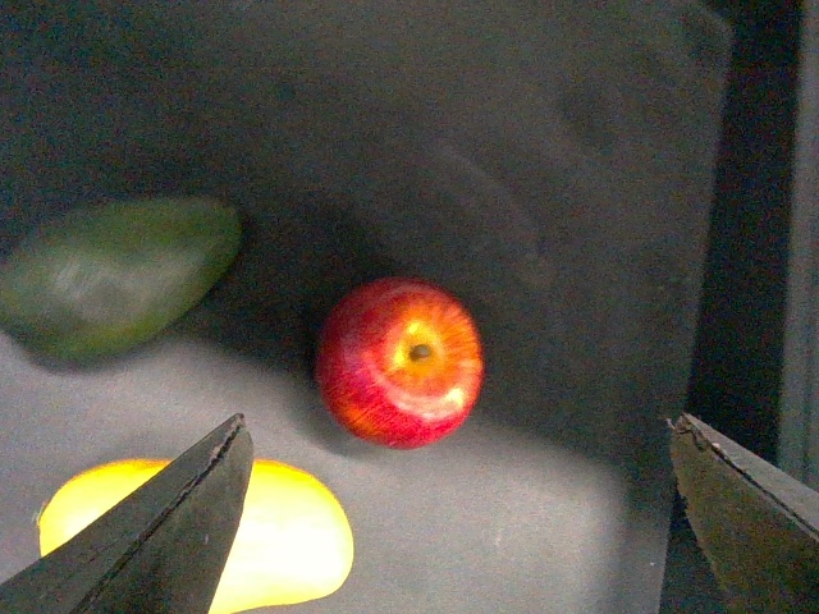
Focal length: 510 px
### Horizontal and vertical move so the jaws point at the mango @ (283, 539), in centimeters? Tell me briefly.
Slide 5.8 centimetres to the left and 10.8 centimetres down.

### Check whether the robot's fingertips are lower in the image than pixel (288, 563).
No.

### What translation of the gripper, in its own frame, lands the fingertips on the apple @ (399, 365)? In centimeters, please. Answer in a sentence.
It's 1.3 centimetres to the left, 5.9 centimetres down and 10.3 centimetres forward in the gripper's frame.

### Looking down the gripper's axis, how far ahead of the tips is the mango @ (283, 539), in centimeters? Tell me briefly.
5.3 centimetres forward.

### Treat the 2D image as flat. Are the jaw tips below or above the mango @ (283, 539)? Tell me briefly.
The jaw tips appear above the mango @ (283, 539) in the 2D image.

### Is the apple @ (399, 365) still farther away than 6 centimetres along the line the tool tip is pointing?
Yes

